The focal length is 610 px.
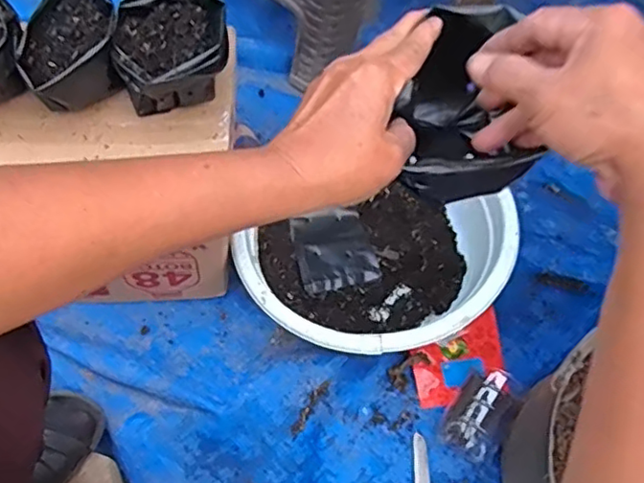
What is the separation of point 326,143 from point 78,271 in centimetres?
14.6

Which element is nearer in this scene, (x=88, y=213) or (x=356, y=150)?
(x=88, y=213)

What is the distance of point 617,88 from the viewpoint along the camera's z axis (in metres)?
0.289

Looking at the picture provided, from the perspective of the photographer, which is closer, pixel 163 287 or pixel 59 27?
pixel 59 27

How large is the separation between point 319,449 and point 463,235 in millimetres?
319

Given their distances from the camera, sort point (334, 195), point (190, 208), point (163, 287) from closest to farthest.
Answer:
point (190, 208) < point (334, 195) < point (163, 287)

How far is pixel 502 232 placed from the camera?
0.691 metres

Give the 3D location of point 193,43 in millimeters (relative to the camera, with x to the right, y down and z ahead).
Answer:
(-130, -189, 620)

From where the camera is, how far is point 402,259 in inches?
30.49

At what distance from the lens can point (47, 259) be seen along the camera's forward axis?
24.2 cm

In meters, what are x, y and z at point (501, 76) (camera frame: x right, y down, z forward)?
(0.087, -0.080, 0.334)

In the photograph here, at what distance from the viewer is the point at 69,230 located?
0.248 m

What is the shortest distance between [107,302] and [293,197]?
0.490 m

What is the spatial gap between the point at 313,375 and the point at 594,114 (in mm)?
491

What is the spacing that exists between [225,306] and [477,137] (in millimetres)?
454

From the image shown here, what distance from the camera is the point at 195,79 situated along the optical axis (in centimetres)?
61.5

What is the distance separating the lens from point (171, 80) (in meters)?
0.594

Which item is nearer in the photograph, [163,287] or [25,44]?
[25,44]

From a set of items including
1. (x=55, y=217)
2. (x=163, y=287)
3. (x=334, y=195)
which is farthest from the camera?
(x=163, y=287)

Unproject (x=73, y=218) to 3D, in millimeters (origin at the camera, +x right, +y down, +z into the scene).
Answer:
(-106, -9, 250)

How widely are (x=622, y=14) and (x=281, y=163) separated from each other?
16.9cm

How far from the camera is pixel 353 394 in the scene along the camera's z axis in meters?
0.703

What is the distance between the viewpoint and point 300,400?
70.4cm
